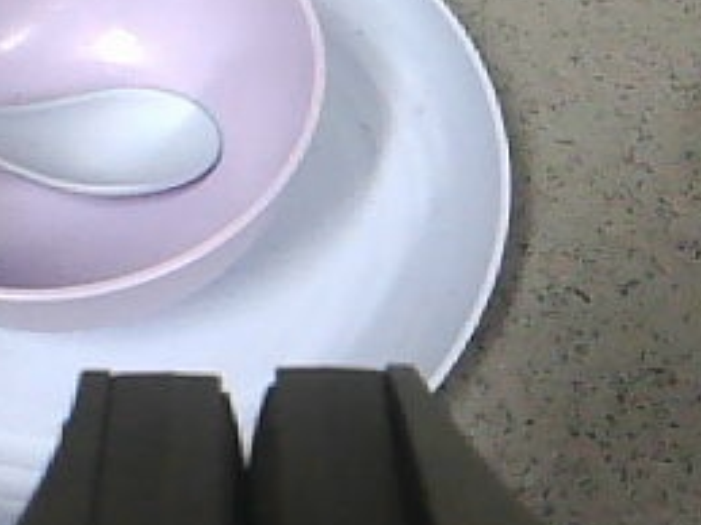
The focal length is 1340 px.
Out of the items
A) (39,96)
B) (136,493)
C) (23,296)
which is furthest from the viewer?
(39,96)

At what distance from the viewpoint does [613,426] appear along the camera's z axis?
1.160 ft

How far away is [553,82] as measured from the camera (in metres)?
0.412

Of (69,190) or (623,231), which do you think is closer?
(69,190)

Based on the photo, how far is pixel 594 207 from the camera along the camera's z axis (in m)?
0.389

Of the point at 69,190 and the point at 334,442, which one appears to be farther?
the point at 69,190

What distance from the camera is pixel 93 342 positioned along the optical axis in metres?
0.351

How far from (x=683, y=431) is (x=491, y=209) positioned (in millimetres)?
72

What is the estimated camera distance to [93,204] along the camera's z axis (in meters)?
0.368

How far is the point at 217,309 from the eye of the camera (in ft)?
1.176

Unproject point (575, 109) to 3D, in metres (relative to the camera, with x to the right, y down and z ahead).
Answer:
(0.067, -0.046, 0.407)

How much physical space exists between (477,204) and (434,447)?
0.262 metres

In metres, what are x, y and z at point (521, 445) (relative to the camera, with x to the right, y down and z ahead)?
(0.042, 0.045, 0.348)

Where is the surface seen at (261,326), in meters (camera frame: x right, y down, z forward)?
(-0.023, 0.017, 0.357)

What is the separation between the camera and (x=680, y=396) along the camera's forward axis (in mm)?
359

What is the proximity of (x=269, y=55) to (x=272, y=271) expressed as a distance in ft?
0.193

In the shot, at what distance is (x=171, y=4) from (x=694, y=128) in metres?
0.159

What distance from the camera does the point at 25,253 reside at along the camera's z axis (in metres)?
0.358

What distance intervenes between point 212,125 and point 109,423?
0.277 metres

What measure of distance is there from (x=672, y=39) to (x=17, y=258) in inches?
8.36

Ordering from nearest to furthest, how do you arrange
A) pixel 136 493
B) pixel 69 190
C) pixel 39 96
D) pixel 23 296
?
pixel 136 493, pixel 23 296, pixel 69 190, pixel 39 96

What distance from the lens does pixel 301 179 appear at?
381 millimetres
